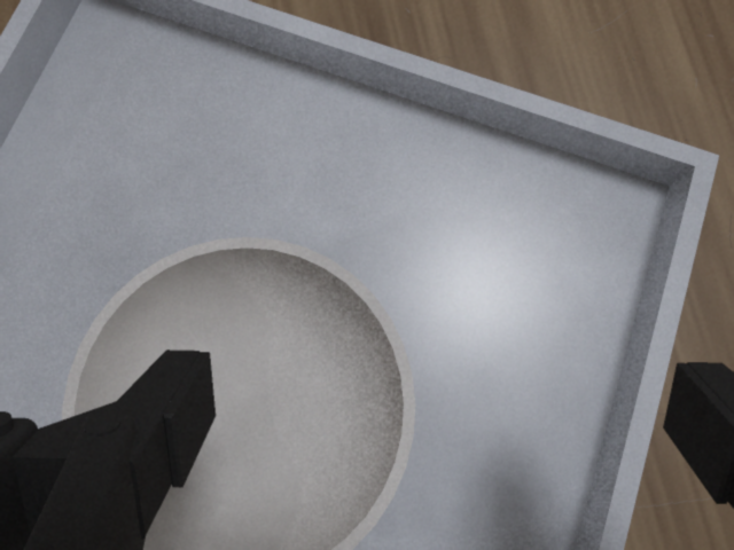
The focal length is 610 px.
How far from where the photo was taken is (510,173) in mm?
200

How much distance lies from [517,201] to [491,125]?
1.07 inches

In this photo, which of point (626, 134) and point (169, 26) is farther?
point (169, 26)

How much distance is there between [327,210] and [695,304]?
0.393ft

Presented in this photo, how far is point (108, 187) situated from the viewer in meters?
0.20

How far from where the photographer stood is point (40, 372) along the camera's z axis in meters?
0.18

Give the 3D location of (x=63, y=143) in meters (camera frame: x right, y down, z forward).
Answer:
(-0.098, -0.043, 0.200)

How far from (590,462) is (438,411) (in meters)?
0.05

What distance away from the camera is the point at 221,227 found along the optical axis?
194mm

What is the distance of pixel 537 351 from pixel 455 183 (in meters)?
0.06

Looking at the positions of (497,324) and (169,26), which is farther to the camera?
(169,26)

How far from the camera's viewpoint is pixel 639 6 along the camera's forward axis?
0.22 metres

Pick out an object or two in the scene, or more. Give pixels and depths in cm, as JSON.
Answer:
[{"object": "tray", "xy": [387, 183], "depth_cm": 19.8}, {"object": "bowl", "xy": [275, 389], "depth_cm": 17.8}]

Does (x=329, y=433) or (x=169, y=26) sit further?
(x=169, y=26)

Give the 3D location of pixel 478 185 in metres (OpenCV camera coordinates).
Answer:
(0.036, -0.029, 0.198)

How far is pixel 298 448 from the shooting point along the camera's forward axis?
175 mm

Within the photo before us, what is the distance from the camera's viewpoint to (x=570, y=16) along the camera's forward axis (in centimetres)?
21.7

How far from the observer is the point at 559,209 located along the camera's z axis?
19.7 cm
